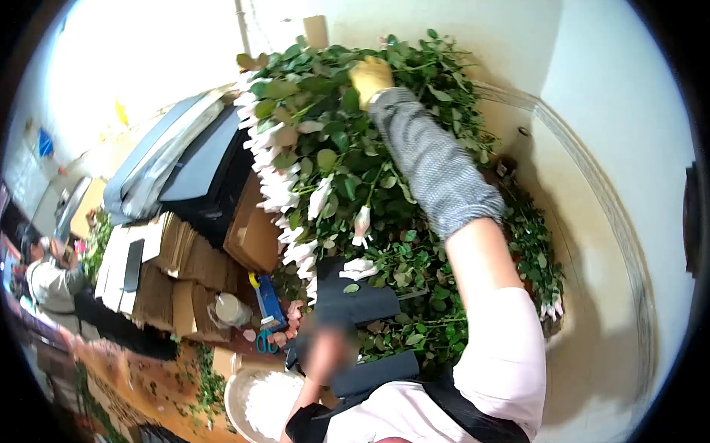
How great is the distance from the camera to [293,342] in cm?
63.7

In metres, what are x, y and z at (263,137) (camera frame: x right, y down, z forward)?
(-0.195, -0.179, 0.439)

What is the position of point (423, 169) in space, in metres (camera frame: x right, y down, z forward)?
(0.100, -0.076, 0.319)

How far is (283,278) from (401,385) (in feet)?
2.087

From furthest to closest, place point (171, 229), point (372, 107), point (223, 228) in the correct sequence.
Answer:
point (223, 228) → point (171, 229) → point (372, 107)

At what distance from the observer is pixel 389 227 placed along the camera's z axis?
732 millimetres

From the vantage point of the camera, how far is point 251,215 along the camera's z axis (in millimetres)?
693

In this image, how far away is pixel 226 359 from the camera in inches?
44.07

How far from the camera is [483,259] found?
0.227 metres

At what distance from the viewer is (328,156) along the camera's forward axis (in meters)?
0.452

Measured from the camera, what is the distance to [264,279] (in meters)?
0.760

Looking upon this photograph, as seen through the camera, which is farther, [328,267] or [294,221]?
[328,267]

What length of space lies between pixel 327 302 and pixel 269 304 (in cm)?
22.7

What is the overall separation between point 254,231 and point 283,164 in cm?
30.6

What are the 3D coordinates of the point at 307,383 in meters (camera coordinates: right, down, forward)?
(-0.115, 0.406, 0.461)

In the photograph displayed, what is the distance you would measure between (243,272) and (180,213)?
394 mm

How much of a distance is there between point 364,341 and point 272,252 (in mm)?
444

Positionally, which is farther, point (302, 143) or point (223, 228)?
point (223, 228)

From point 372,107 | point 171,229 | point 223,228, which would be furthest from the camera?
point 223,228

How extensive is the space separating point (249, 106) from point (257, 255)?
1.558ft

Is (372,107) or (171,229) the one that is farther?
(171,229)

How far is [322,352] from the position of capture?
0.561 meters

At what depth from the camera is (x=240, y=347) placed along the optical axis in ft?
2.129
